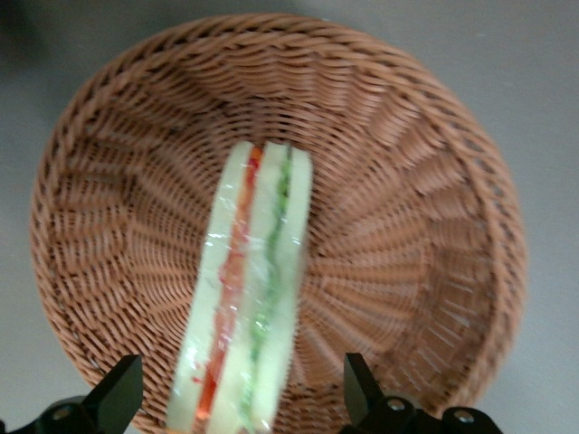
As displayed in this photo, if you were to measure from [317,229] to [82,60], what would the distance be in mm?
197

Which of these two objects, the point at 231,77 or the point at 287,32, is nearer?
the point at 287,32

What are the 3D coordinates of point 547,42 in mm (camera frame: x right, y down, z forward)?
(149, -104, 203)

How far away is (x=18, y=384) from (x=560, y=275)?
0.46 metres

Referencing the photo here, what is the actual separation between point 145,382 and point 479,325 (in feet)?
0.76

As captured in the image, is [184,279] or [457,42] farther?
[184,279]

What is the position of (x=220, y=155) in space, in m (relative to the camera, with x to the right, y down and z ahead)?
(-0.047, -0.043, 0.229)

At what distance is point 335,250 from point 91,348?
18.4 cm

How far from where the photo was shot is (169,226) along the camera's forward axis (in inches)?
9.77

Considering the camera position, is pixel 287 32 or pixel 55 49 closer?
pixel 287 32

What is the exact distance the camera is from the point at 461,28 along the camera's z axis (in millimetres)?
207

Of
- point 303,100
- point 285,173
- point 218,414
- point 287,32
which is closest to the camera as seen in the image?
point 218,414

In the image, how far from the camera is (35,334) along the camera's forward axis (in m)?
0.31

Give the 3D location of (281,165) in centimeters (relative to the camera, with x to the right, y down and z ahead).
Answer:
(-0.6, -3.1, 19.5)

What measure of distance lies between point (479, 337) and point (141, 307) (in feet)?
0.77

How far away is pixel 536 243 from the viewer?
23.4 centimetres

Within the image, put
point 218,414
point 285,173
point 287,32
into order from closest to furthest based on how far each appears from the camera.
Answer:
point 218,414 < point 287,32 < point 285,173

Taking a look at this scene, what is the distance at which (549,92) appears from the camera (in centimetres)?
21.0

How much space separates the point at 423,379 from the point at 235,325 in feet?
0.47

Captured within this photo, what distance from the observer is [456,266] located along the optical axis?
0.21 metres

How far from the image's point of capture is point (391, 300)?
24.1 cm

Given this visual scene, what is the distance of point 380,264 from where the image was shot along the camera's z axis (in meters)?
0.24

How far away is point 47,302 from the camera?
231 mm
